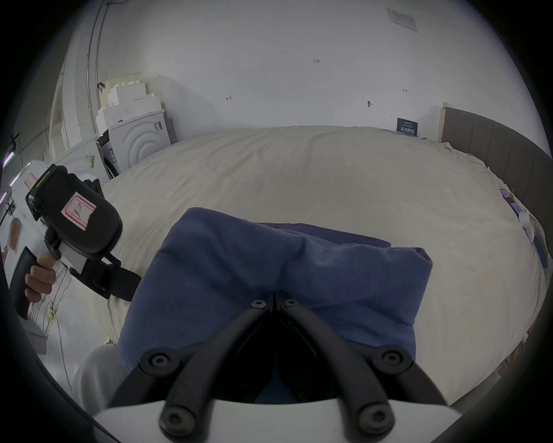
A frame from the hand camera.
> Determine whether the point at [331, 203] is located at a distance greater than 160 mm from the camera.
yes
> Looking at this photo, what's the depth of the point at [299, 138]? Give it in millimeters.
522 mm
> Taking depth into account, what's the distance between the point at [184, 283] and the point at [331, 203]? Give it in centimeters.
19.6 cm
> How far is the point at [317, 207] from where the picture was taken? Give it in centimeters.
20.9 cm
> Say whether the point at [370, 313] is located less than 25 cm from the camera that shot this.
yes
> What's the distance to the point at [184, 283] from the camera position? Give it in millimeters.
119 mm
